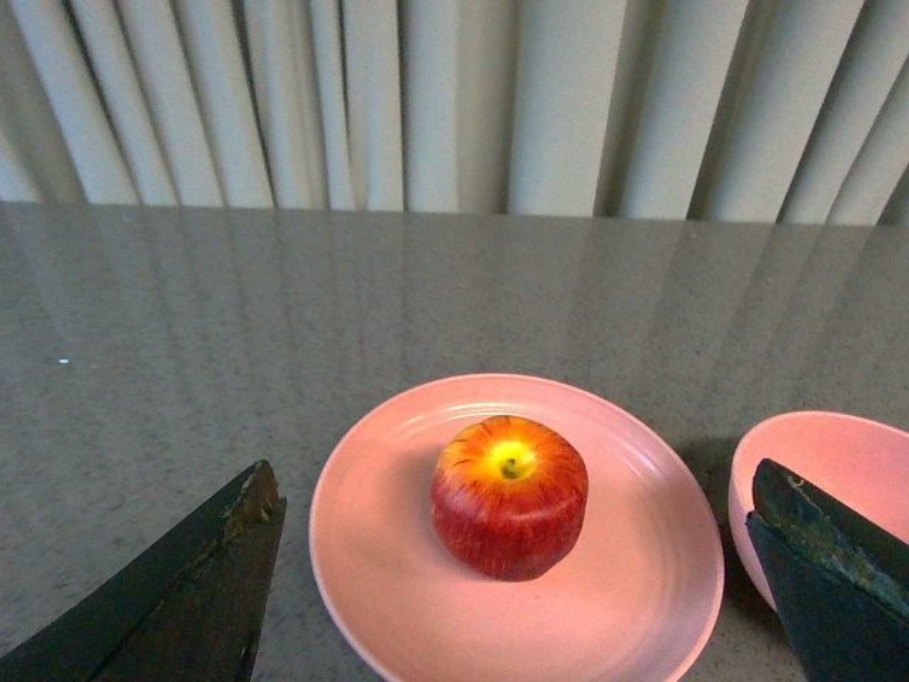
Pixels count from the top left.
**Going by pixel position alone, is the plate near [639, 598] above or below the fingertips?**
below

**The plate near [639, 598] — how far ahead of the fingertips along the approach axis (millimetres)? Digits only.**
91

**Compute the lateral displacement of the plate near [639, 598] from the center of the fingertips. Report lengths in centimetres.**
right 7.7

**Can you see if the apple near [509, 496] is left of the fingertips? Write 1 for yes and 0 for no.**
0

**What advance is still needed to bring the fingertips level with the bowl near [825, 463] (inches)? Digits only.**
6.0

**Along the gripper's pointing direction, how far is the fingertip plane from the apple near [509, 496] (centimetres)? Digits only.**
9.2

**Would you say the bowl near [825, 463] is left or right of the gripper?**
right

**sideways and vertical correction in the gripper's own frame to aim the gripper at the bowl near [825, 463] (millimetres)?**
right 191 and down 135

